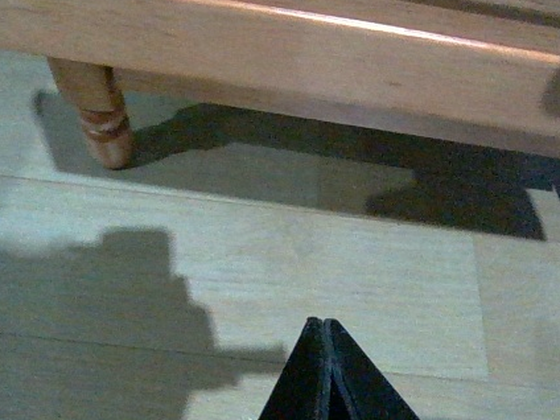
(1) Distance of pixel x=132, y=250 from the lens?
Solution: approx. 16.1 inches
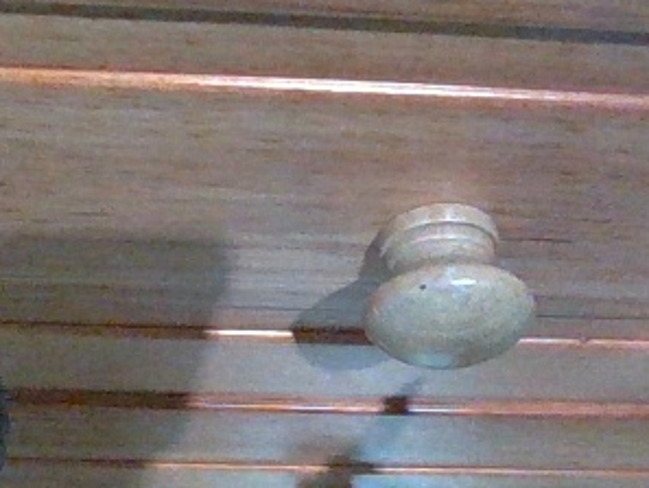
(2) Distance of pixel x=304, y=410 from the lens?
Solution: approx. 7.4 inches
